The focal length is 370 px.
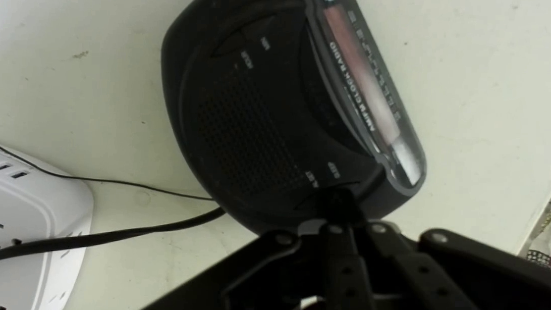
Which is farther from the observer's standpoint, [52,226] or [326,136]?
[52,226]

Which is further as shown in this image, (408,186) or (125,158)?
(125,158)

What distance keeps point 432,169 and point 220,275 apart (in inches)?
6.15

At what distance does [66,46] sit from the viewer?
20.9 centimetres

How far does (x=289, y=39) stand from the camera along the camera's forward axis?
0.154 metres

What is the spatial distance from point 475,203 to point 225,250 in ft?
0.502

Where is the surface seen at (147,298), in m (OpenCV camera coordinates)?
(-0.086, 0.096, 0.245)

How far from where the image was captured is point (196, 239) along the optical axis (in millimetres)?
233

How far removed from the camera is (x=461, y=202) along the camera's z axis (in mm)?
217

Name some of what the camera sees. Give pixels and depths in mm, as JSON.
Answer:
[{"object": "black clock radio", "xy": [249, 115], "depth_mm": 161}]

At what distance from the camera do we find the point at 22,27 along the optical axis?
0.208 metres

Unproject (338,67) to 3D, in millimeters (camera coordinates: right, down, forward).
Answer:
(27, -37, 160)

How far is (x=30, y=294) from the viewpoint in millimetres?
201

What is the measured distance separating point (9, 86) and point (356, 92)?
0.199 meters

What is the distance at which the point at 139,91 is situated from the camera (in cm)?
21.3

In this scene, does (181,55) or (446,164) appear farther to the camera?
(446,164)

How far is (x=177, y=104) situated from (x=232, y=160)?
0.035m

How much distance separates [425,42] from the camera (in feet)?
0.651
